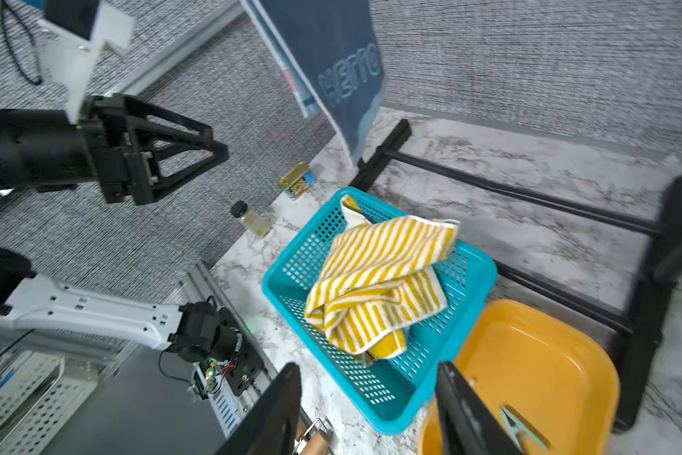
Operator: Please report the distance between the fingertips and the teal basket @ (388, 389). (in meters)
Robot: Around 0.370 meters, I'd say.
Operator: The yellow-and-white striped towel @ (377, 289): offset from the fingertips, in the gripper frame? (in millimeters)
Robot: Go 11 millimeters to the right, 203 millimeters down and 300 millimeters forward.
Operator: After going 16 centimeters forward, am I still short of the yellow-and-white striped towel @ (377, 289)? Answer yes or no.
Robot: Yes.
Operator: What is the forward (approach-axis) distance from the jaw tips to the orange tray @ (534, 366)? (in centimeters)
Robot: The orange tray @ (534, 366): 20.0 centimeters.
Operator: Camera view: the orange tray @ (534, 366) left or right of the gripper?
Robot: Right, as far as I can tell.
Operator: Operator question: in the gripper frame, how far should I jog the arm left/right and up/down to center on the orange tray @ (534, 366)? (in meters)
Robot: In gripper coordinates, pointing the fingers straight at the orange tray @ (534, 366) calls for a shift of 0.236 meters to the right and 0.251 meters down.
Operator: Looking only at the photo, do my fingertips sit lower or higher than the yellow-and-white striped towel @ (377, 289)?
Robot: In the photo, the fingertips appear lower than the yellow-and-white striped towel @ (377, 289).
